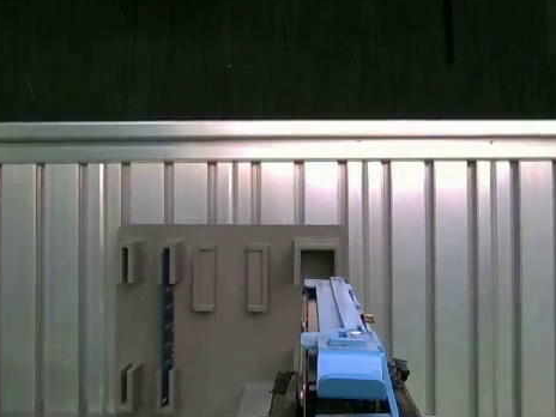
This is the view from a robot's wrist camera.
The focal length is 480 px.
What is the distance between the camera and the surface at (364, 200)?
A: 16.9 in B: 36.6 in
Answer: A
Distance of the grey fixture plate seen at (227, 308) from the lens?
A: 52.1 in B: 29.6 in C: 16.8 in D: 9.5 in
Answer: C
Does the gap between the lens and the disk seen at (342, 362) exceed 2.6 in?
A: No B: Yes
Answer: B
